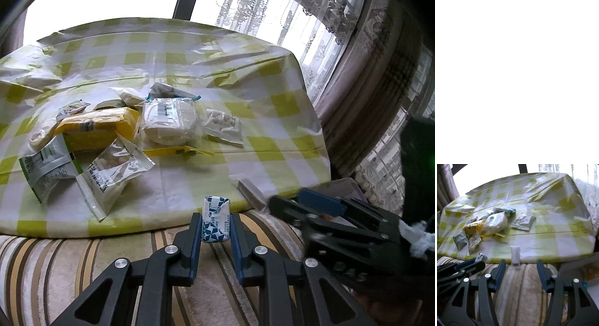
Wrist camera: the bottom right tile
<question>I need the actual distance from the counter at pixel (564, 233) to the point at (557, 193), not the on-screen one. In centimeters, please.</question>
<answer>Around 18.4 centimeters.</answer>
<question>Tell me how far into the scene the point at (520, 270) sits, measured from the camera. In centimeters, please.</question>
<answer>Around 14.1 centimeters.</answer>
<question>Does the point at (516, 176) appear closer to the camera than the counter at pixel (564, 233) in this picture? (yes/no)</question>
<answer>No.</answer>
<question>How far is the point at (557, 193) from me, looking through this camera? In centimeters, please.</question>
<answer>Around 22.9 centimeters.</answer>
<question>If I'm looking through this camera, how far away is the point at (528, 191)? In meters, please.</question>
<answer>Around 0.353 meters.</answer>
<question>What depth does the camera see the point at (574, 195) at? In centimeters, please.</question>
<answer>Around 17.2 centimeters.</answer>
